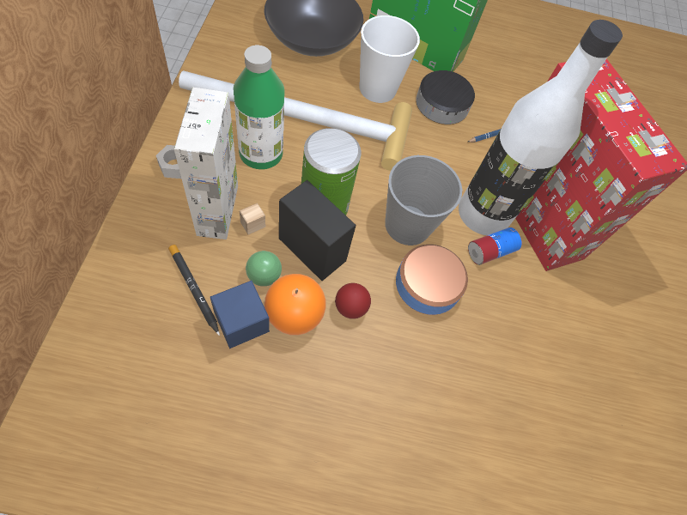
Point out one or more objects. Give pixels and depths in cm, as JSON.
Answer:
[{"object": "cup", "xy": [421, 195], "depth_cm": 69.1}, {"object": "ball", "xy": [264, 268], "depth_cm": 60.1}, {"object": "bowl", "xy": [314, 24], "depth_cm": 85.8}]

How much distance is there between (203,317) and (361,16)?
532 millimetres

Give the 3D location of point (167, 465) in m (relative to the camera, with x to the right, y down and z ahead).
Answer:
(-0.180, 0.213, 0.530)

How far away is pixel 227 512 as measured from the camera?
20.36 inches

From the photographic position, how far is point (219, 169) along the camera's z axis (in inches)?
21.64

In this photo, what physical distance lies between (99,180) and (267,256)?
0.678m

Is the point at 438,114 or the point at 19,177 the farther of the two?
the point at 19,177

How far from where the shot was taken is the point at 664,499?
0.575 meters

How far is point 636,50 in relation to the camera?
935 mm

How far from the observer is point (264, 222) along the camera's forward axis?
2.171 ft

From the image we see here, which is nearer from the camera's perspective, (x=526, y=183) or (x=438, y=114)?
(x=526, y=183)

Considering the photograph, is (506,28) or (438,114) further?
(506,28)

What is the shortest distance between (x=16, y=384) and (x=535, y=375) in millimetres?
920

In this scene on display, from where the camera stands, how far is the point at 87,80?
0.969 m

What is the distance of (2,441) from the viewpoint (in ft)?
1.713

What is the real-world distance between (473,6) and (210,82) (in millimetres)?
386

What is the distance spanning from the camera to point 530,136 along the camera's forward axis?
1.789 feet

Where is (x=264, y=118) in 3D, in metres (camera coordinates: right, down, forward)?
(-0.096, -0.169, 0.626)
